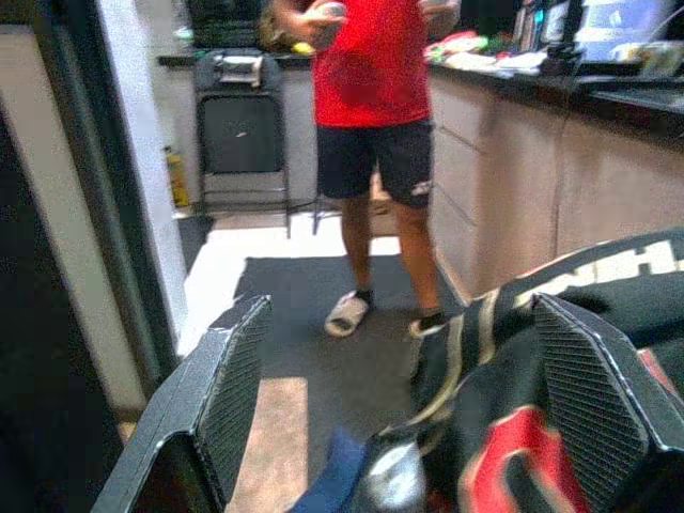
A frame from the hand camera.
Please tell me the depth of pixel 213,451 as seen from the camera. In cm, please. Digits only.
7

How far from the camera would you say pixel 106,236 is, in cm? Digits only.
88

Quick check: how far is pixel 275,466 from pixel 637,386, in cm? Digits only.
106

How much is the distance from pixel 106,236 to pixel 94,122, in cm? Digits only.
22

